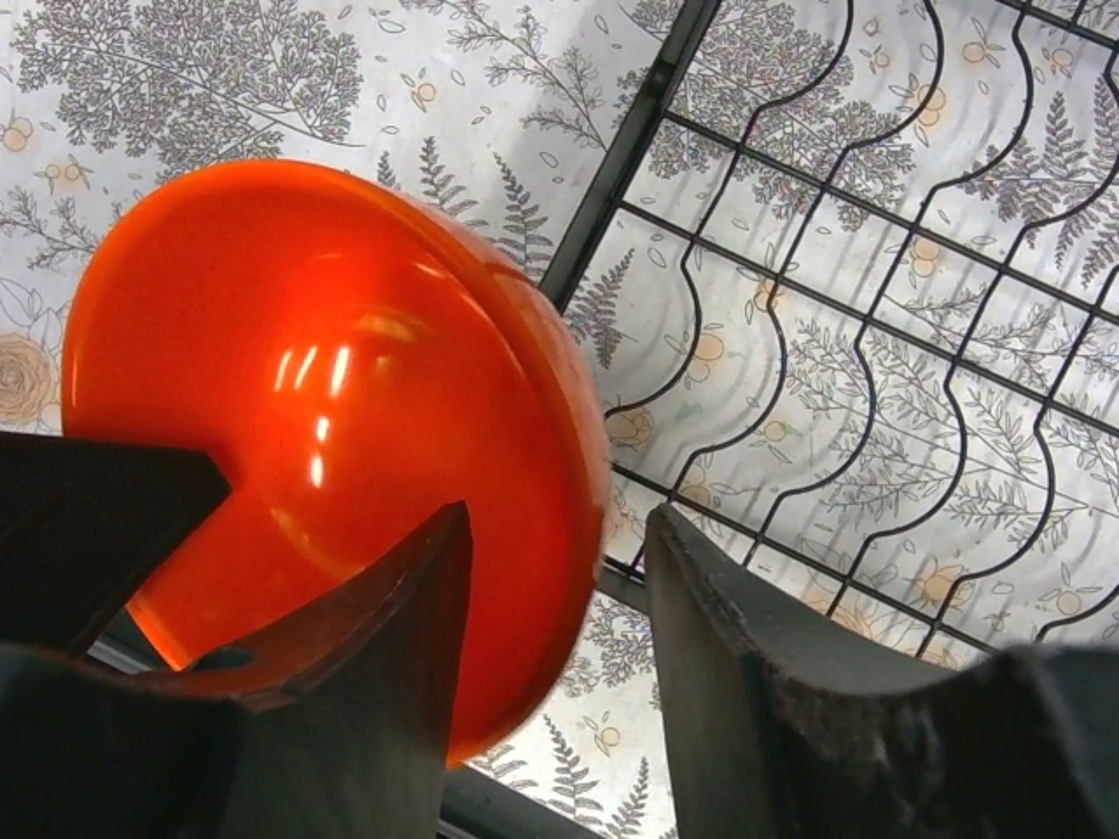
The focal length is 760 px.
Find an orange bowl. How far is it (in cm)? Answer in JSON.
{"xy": [313, 339], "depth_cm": 18.5}
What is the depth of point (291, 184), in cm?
13.6
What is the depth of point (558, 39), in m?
0.307
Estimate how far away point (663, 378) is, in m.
0.304
